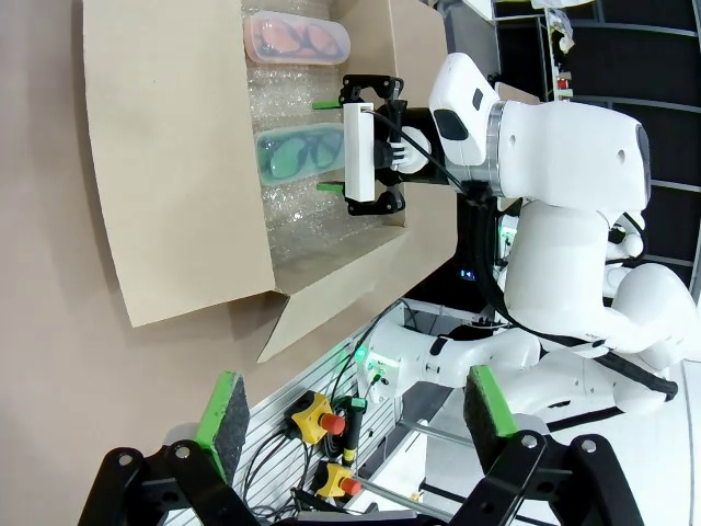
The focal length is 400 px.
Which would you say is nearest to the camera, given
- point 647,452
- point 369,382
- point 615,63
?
point 369,382

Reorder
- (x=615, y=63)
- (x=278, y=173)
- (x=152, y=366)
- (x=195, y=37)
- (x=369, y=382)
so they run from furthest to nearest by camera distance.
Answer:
(x=615, y=63)
(x=369, y=382)
(x=278, y=173)
(x=152, y=366)
(x=195, y=37)

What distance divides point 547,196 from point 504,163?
0.148 feet

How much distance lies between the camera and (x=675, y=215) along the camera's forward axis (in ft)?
11.456

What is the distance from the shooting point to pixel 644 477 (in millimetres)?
2376

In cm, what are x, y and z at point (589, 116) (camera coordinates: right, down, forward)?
(19.2, -12.1, 26.2)

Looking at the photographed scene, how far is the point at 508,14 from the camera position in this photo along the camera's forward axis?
3694 millimetres

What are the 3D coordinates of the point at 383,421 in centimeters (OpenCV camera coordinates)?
(10.3, 44.9, 111.4)

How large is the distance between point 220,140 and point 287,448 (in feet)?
2.169

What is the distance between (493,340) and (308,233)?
59.2 cm

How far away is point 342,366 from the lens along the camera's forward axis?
88.5 cm

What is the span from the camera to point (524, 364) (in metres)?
0.811

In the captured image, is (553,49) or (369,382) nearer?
(369,382)

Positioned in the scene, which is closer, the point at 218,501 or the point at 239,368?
the point at 218,501

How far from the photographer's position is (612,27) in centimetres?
312.3

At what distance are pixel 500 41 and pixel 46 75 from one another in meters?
4.962

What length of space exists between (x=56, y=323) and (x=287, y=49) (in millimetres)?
364

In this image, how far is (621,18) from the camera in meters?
3.013

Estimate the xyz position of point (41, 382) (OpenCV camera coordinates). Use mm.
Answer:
(-263, 97, 258)

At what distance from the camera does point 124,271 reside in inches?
10.92

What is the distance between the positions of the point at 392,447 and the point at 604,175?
3.613ft

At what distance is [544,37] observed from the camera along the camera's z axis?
3606 mm
